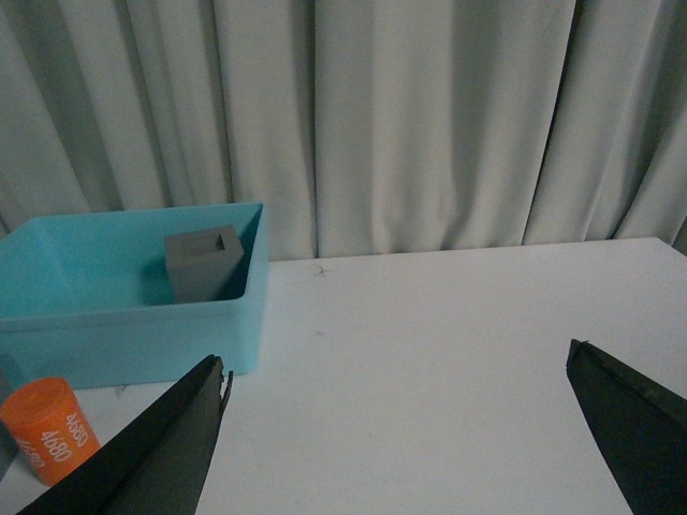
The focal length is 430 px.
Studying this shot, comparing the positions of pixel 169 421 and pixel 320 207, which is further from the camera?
pixel 320 207

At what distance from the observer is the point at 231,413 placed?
1.355 feet

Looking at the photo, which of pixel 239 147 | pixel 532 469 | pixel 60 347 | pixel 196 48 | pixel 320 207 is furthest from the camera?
pixel 320 207

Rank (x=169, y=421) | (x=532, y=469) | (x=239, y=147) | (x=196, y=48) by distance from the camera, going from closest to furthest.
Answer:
(x=169, y=421), (x=532, y=469), (x=196, y=48), (x=239, y=147)

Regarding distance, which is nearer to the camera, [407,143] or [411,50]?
[411,50]

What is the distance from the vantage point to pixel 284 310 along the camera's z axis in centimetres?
55.0

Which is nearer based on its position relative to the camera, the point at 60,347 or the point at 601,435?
the point at 601,435

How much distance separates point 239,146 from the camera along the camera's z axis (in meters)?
0.545

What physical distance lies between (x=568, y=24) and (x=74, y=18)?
0.540 m

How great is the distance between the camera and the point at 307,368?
46.2cm

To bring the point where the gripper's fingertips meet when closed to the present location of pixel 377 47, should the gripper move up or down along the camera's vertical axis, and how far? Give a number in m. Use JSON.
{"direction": "up", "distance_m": 0.263}

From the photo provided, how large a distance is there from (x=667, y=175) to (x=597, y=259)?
0.149 m

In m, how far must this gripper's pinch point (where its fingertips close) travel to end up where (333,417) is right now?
0.331

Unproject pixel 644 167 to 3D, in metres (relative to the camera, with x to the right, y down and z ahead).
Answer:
(0.439, -0.139, 0.619)

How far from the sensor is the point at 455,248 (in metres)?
0.670

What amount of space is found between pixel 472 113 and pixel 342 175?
0.602 feet

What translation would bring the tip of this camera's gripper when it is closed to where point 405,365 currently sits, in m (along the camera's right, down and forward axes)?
(0.058, 0.089, 0.363)

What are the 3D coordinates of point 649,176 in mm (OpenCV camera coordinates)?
(440, -124, 609)

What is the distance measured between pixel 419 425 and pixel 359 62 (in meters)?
0.391

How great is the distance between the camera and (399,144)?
56.2cm

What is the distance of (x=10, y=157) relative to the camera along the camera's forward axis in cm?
53.8

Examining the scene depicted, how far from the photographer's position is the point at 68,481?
0.210 feet

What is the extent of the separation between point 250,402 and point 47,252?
383 mm

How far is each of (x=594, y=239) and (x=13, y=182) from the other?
0.851m

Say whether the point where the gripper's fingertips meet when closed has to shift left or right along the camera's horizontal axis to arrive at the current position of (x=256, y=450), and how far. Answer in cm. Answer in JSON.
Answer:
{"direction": "left", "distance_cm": 8.6}

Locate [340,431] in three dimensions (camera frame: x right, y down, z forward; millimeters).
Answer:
(-3, 156, 392)

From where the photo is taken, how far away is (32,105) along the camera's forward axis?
0.509 m
